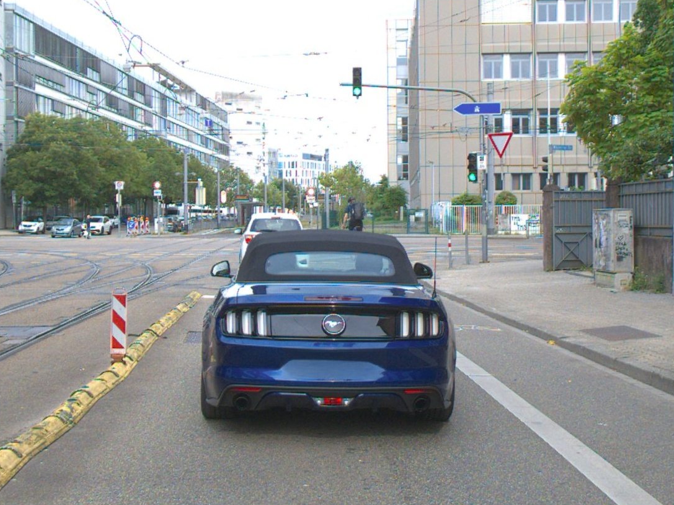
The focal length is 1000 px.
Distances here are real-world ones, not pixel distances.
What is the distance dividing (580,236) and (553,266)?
3.19 feet

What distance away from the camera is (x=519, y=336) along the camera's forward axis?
43.2 ft

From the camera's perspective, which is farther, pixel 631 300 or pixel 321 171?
pixel 321 171

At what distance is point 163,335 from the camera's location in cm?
1265

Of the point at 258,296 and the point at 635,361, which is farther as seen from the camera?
the point at 635,361

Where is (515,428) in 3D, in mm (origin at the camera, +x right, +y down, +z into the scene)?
(1314, 1232, 7434)

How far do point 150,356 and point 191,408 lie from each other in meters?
2.62

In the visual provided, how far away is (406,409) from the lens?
261 inches

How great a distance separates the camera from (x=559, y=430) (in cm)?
744

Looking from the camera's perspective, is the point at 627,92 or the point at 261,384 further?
the point at 627,92

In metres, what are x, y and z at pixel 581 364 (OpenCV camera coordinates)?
(2.61, 1.13, 10.76)

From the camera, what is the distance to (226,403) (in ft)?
21.6

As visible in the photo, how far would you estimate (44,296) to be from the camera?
1896 centimetres

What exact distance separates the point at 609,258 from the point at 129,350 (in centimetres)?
1068

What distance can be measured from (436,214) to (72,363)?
2768 inches

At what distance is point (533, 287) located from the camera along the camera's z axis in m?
19.3

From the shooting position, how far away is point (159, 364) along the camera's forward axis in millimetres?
10375

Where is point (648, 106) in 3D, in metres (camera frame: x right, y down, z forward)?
(8.73, -3.89, 27.97)

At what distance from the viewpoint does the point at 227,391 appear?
259 inches

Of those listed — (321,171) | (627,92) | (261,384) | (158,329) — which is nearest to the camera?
(261,384)

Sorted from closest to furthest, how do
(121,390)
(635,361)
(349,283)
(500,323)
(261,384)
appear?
(261,384)
(349,283)
(121,390)
(635,361)
(500,323)

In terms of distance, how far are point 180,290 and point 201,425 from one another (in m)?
12.4

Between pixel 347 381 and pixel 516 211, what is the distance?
69.1m
